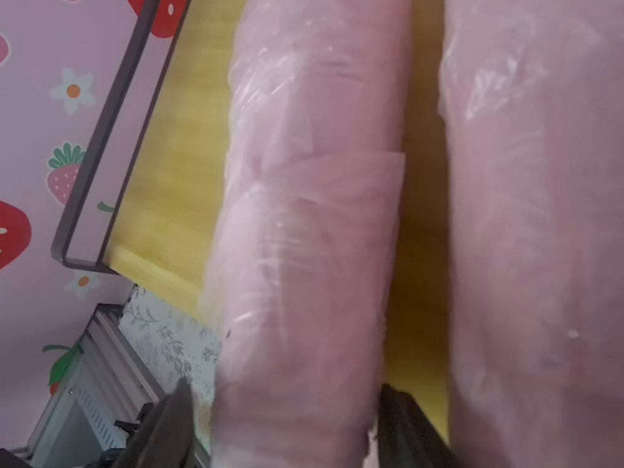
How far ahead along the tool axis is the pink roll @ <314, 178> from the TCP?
roughly 3.6 cm

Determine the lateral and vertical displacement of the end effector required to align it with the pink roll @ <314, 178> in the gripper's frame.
right by 0.8 cm, up by 4.0 cm

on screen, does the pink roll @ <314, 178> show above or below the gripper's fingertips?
above

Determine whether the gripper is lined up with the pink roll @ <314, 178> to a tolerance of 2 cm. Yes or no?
no

